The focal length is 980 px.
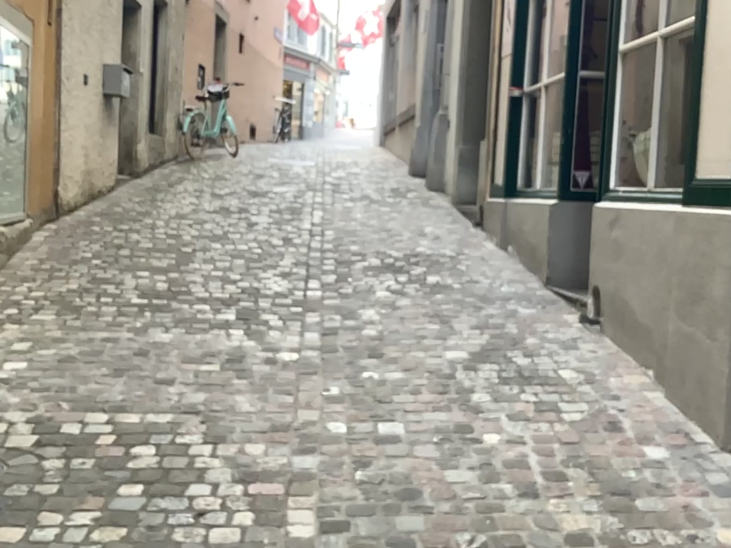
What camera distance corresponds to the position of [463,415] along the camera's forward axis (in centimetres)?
378

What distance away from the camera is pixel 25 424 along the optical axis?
3.59 meters

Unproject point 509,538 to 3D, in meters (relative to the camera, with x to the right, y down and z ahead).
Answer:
(0.41, 0.75, 2.81)

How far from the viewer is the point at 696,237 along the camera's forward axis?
376 centimetres

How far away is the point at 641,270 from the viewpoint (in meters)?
4.46

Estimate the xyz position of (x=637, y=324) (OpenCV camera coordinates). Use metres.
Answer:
(1.25, 0.23, 4.51)

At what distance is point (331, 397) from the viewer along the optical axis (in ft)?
13.0

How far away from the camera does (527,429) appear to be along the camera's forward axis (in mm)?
3647

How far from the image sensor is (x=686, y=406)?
3820 mm

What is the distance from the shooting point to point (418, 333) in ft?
16.1

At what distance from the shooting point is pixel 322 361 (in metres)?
4.43

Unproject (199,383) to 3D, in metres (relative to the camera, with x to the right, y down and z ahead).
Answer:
(-0.68, 0.45, 4.07)
